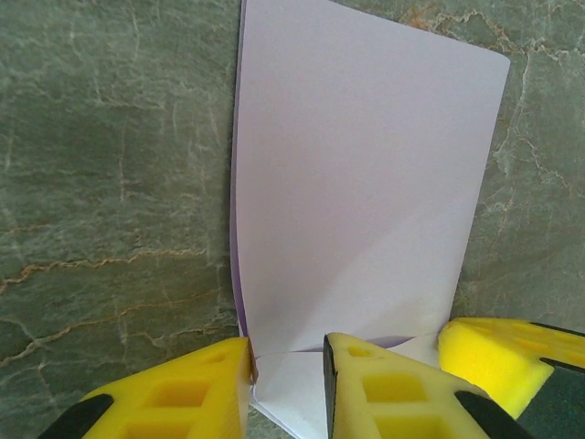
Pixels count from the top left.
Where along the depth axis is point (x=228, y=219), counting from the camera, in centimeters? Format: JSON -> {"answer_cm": 8.9}
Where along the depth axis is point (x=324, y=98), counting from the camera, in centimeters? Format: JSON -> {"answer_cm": 9.5}
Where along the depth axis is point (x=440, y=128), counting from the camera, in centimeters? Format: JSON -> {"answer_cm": 11.8}
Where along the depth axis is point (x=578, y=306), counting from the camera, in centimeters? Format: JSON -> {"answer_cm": 20.4}
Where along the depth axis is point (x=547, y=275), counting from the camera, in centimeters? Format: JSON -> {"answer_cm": 17.8}
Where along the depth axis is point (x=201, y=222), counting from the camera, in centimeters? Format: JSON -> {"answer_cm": 8.6}
